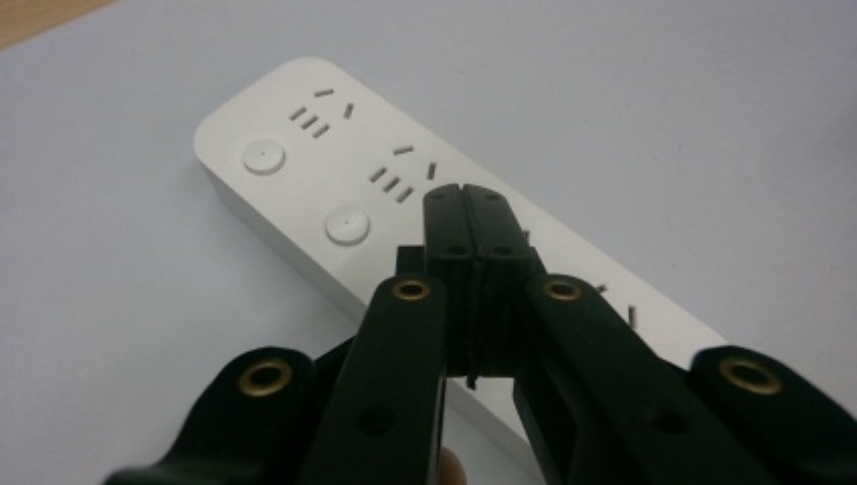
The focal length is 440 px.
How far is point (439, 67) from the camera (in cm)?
22.5
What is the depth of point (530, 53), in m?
0.23
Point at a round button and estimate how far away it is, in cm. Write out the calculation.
Pixel: (346, 223)
Opposite edges: (326, 226), (368, 226)
Size in pixels = 368 - 326 = 42 px
Physical size: about 1.4 cm
Distance from the camera = focal length * physical size / size in pixels = 440 * 1.4 / 42 = 14.7 cm
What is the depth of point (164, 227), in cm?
17.9
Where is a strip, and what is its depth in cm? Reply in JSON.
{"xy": [334, 172], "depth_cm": 15.7}
